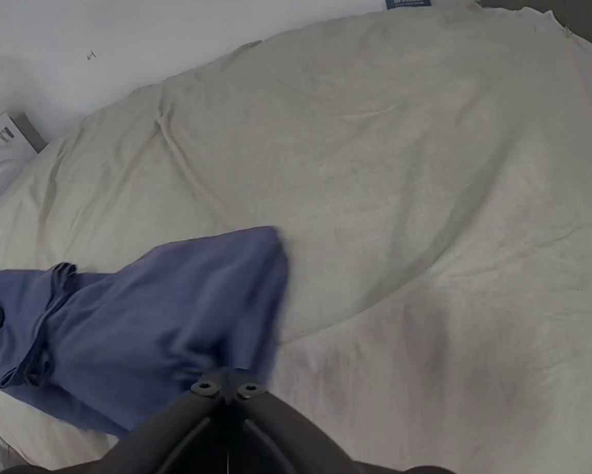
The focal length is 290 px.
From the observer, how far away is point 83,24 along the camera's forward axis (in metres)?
0.780

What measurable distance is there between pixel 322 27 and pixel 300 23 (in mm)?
173

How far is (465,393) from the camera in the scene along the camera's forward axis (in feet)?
0.451

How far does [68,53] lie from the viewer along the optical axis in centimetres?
85.6

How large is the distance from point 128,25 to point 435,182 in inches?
48.93

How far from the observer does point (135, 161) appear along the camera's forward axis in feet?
1.418

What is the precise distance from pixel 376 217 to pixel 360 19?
0.839 meters

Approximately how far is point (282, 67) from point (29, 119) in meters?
1.543

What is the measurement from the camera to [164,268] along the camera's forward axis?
0.224 metres

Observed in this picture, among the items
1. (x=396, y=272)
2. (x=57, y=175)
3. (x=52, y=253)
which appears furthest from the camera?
(x=57, y=175)

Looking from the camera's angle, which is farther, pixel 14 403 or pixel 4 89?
pixel 4 89

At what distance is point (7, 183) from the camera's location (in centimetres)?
90.3

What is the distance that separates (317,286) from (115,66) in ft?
4.327

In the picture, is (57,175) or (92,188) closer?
(92,188)

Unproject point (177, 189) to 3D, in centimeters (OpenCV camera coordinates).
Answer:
(-14.4, -6.0, 33.7)

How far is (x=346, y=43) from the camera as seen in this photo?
56.8cm

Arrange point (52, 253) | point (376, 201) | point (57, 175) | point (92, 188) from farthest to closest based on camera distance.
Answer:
point (57, 175) > point (92, 188) > point (52, 253) > point (376, 201)

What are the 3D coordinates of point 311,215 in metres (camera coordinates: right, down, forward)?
(0.014, -0.019, 0.257)

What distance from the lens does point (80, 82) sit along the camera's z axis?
972 millimetres

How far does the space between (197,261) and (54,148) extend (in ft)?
3.732

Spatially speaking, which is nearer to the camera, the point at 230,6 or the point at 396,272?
the point at 396,272

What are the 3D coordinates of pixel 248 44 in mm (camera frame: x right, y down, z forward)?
(-128, -662, 862)

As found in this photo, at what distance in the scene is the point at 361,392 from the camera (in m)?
0.154
